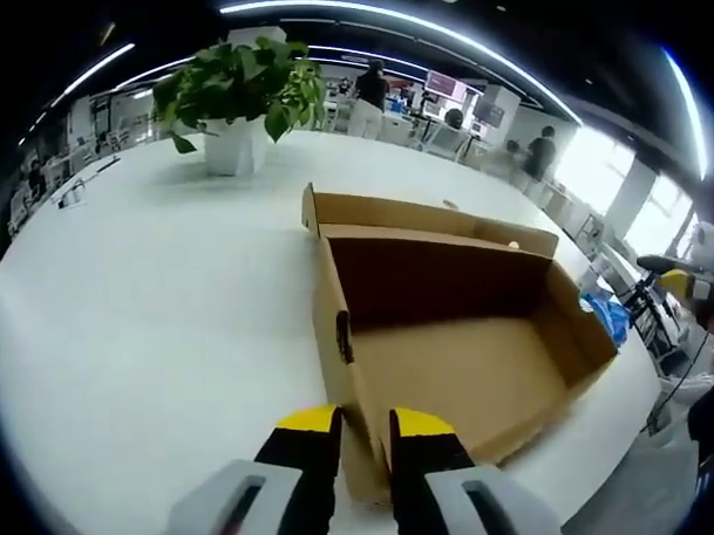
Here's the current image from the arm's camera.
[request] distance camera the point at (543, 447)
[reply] 14.1cm
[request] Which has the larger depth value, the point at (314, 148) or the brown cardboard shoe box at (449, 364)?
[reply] the point at (314, 148)
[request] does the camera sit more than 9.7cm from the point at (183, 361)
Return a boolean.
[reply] true
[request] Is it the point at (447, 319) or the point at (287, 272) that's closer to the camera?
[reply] the point at (447, 319)
